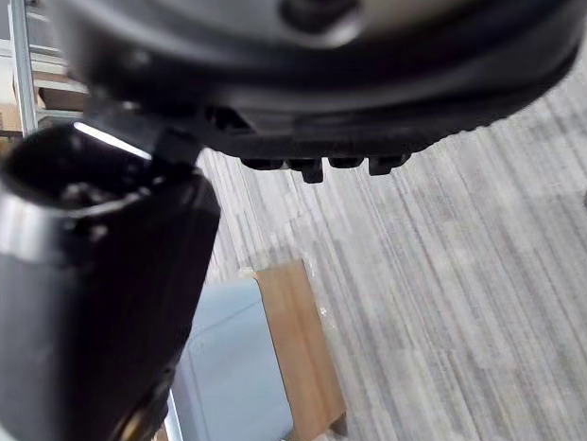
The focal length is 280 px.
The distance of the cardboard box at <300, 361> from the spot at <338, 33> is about 109 centimeters.
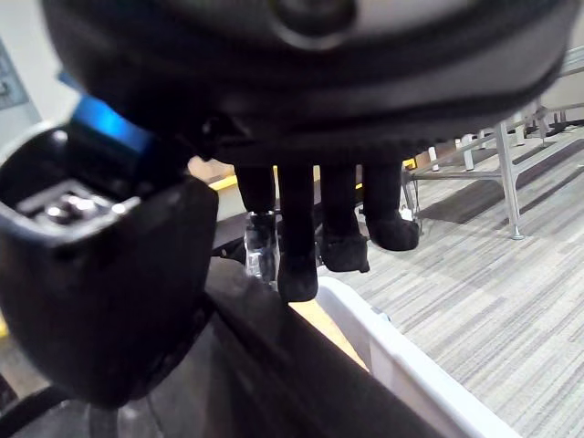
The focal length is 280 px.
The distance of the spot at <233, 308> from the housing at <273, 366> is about 2 centimeters.
